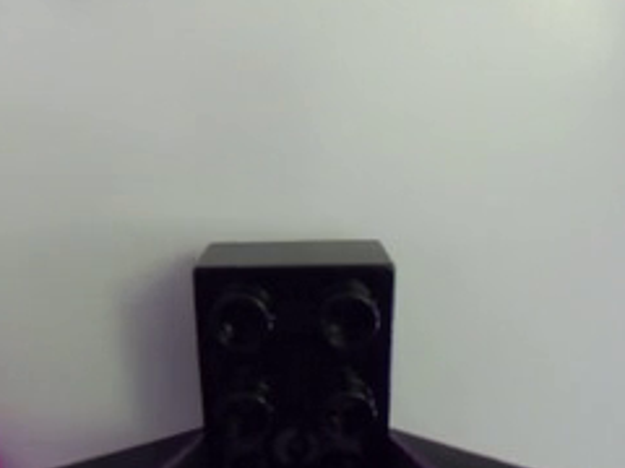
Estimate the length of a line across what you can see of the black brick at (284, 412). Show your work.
Physical span ≈ 3.2 cm
Edges: (204, 412), (389, 412)
Apparent span = 389 − 204 = 185 px
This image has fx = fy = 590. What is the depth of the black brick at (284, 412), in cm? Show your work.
Distance = focal length × physical span / apparent span = 590 × 3.2 / 185 = 10.2 cm
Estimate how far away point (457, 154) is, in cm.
11.4
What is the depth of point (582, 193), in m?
0.117
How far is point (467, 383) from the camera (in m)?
0.126
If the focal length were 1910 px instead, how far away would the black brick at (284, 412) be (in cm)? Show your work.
Distance = focal length × physical span / apparent span = 1910 × 3.2 / 185 = 33.0 cm
